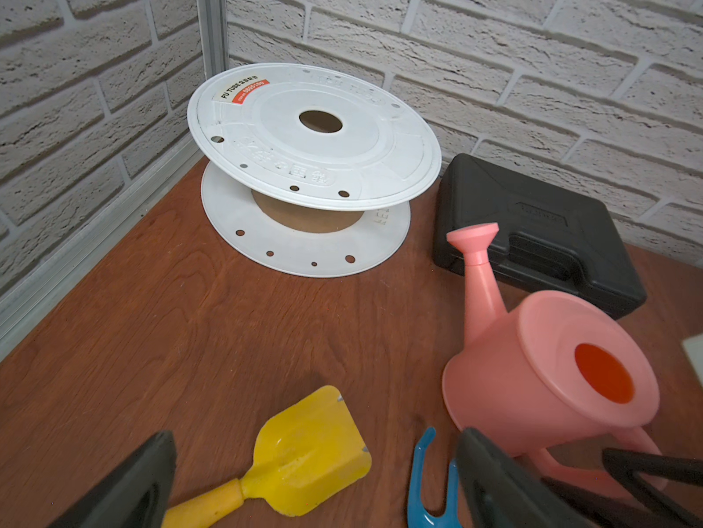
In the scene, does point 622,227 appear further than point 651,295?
Yes

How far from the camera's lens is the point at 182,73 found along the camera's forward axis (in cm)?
43.3

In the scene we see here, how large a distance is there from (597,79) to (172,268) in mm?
611

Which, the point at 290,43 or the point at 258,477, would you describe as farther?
the point at 290,43

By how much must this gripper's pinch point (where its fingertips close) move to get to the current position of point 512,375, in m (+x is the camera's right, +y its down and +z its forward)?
(0.121, 0.021, 0.125)

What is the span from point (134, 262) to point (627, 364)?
43.4 centimetres

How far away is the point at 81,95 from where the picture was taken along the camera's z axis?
0.959 ft

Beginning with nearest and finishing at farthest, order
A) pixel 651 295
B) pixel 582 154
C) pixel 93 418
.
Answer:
1. pixel 93 418
2. pixel 651 295
3. pixel 582 154

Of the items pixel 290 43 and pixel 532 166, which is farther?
pixel 532 166

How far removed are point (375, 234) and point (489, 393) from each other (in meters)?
0.227

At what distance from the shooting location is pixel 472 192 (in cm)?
42.0

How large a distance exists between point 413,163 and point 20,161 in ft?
1.330

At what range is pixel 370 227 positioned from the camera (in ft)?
1.361

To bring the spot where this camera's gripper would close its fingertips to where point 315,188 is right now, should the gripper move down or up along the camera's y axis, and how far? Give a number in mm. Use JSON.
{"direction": "up", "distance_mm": 122}

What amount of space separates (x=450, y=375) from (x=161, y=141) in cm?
50.1

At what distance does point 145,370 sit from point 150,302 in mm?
68

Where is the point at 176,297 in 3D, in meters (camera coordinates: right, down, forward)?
(-0.185, 0.033, 0.291)

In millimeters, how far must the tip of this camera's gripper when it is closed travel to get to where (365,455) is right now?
170

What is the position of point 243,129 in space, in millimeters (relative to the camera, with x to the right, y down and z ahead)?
(-120, -138, 315)

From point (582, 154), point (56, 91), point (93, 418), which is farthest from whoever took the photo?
point (582, 154)

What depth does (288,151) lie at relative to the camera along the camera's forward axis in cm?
31.5

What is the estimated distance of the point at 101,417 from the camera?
8.56 inches

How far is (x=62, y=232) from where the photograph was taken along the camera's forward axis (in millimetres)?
318

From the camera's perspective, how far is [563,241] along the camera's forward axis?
401 millimetres

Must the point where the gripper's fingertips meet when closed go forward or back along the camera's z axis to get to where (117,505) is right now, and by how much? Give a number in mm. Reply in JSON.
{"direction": "back", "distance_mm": 34}

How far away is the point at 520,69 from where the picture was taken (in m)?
0.465

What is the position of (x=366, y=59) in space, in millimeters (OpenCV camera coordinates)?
(21, -304, 482)
